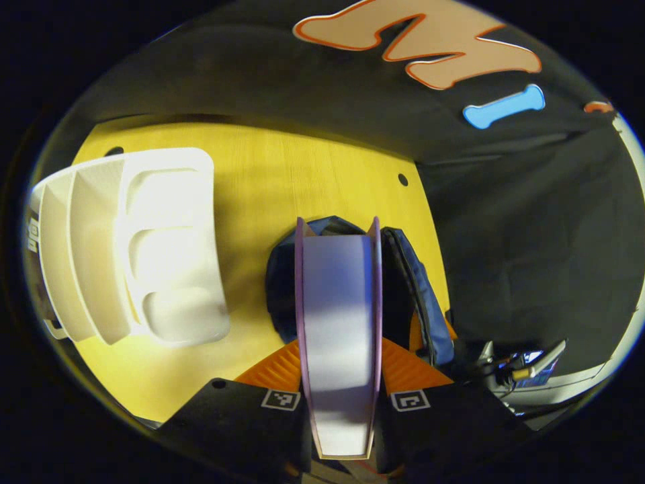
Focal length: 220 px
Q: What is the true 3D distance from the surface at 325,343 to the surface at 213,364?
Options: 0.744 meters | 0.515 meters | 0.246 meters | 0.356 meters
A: 0.356 meters
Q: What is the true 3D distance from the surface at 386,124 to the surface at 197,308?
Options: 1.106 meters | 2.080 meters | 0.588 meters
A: 0.588 meters
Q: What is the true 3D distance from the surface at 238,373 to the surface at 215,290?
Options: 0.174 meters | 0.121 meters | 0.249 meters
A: 0.249 meters
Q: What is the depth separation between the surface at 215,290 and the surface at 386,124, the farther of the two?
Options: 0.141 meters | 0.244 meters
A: 0.244 meters
